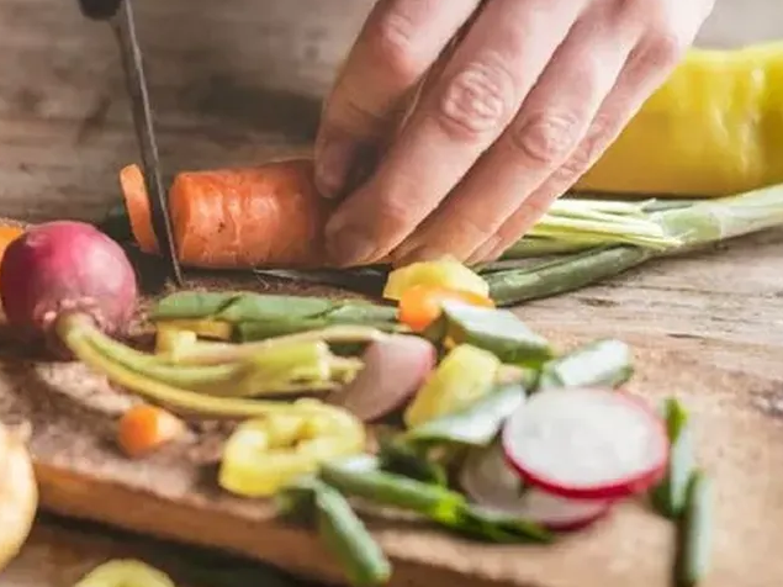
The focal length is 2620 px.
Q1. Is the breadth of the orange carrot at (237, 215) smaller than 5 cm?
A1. Yes

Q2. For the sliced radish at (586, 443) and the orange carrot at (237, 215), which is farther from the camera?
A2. orange carrot

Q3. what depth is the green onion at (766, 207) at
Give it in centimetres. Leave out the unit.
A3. 79.9

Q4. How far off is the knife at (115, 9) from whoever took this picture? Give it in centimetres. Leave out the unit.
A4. 80.4

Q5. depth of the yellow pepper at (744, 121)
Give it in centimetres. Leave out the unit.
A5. 81.3

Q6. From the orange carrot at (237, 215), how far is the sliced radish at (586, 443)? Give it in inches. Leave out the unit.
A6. 5.7

